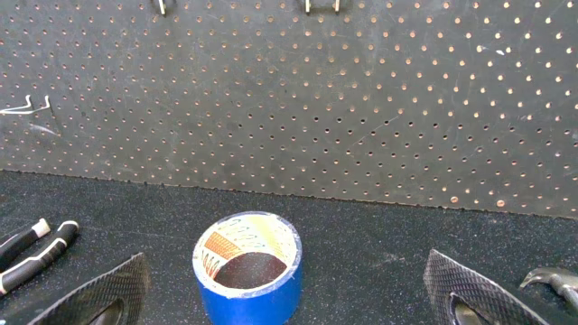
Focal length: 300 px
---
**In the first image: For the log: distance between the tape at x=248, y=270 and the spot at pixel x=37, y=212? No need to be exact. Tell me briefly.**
My estimate is 11 in.

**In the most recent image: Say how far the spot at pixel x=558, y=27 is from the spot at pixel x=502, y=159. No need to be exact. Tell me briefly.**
5 in or so.

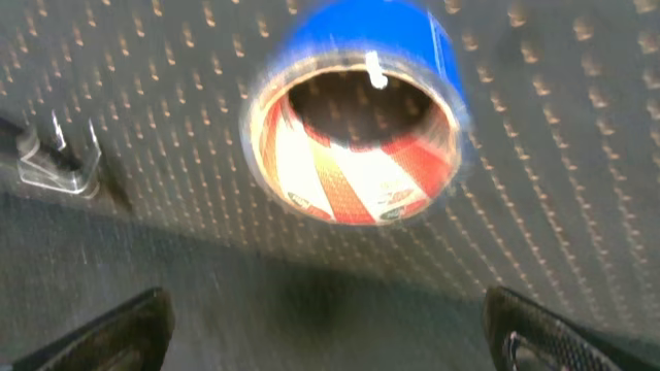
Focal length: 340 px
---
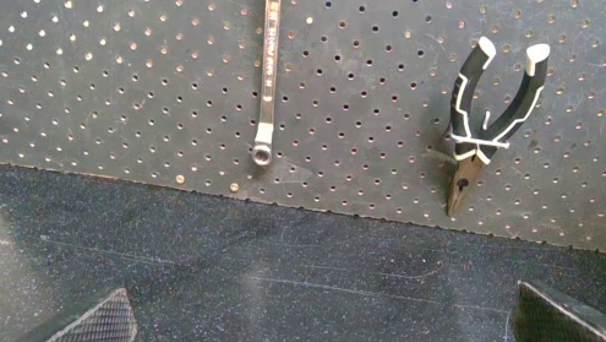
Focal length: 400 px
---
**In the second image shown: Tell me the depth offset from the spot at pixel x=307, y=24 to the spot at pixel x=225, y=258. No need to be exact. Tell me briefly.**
The spot at pixel x=225, y=258 is farther by 7 in.

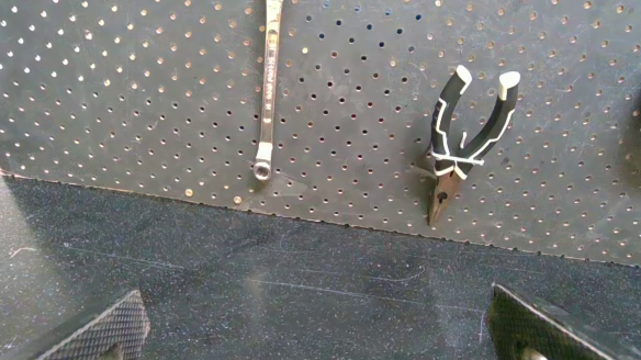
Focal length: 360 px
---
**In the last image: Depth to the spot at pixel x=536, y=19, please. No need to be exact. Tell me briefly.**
I'd say 11 in.

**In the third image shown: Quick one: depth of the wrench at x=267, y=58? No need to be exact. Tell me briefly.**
The wrench at x=267, y=58 sits about 12 in away.

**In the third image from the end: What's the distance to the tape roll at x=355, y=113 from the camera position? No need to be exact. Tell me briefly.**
Somewhere near 7 in.

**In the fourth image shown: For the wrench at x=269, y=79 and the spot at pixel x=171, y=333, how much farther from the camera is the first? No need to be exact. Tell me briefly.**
About 3 in.

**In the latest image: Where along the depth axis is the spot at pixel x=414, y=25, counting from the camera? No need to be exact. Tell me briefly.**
12 in.

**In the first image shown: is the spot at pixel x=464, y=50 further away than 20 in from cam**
no

